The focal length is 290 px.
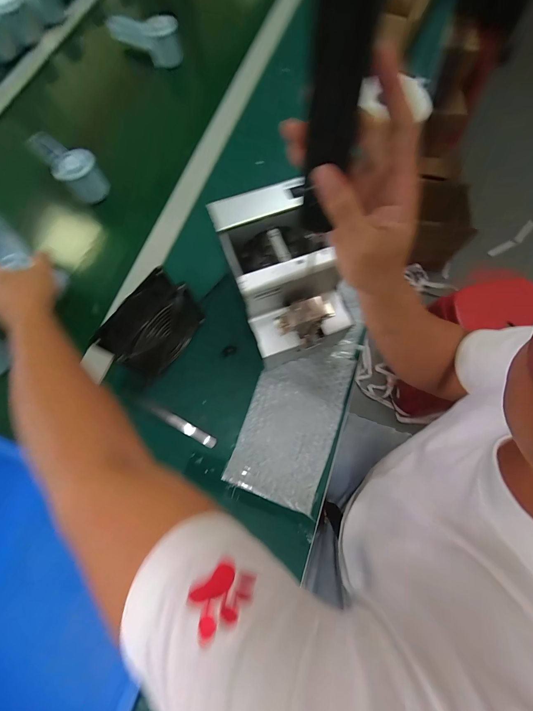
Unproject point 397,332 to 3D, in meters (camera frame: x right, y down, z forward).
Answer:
(0.134, -0.024, 0.290)

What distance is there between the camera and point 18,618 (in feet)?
1.302

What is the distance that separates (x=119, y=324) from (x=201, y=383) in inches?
5.38

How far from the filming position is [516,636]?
0.117m

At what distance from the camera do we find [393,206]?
201mm

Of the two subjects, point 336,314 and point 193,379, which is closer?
point 336,314

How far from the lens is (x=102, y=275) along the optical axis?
0.577m

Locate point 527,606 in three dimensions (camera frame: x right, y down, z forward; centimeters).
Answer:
(11.3, 10.9, 12.3)

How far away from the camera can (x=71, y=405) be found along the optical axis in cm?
26.0

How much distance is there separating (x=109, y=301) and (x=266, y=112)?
0.429m

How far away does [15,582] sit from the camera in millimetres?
421

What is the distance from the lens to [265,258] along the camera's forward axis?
1.369ft

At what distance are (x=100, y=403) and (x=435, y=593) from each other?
0.951ft

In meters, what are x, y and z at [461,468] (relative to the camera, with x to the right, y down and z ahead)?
(0.148, 0.086, 0.215)

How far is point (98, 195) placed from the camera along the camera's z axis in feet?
1.797

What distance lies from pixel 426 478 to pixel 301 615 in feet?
0.545

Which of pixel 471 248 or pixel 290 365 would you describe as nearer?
pixel 290 365

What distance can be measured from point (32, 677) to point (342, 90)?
2.304ft

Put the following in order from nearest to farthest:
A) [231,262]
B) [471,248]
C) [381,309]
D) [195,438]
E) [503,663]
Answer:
[503,663]
[381,309]
[231,262]
[195,438]
[471,248]

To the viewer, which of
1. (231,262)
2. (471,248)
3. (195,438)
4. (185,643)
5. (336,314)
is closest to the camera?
(185,643)

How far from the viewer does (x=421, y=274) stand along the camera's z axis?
4.039 ft

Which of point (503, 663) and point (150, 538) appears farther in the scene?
point (150, 538)

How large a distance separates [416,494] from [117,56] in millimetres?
1050
